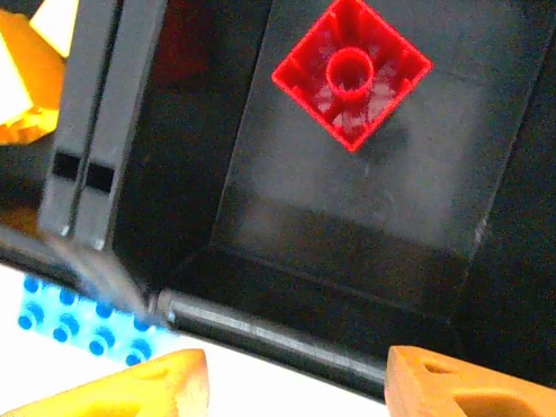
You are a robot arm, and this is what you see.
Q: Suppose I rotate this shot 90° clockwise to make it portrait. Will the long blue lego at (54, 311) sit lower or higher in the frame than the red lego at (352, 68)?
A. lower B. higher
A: B
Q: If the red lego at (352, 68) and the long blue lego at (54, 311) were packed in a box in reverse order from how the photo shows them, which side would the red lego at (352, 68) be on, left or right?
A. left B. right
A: A
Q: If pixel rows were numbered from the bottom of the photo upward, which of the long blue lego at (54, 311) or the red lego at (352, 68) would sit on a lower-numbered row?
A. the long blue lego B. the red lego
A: A
